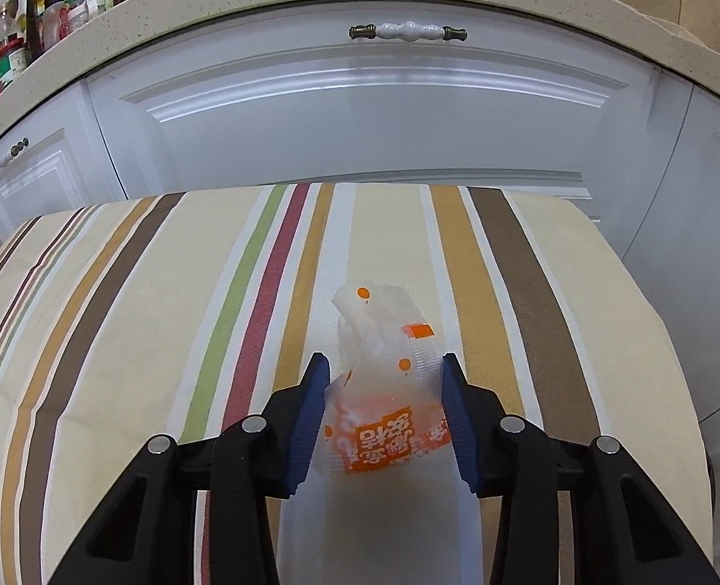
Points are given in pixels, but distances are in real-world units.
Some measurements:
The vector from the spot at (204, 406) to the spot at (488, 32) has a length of 421 millimeters.
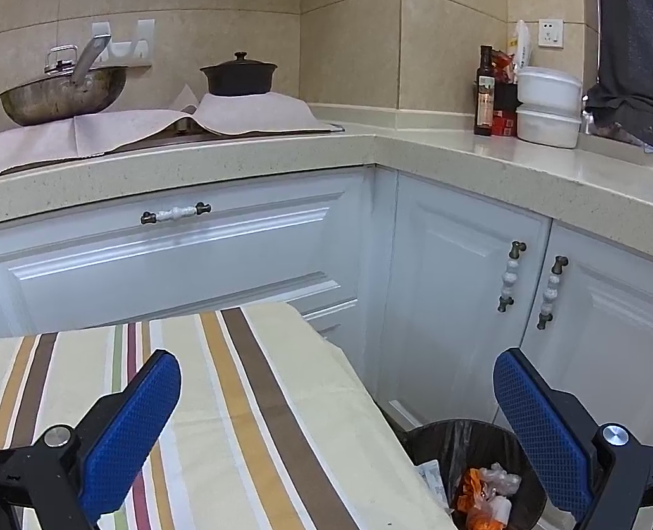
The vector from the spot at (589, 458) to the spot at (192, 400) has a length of 402 millimeters.
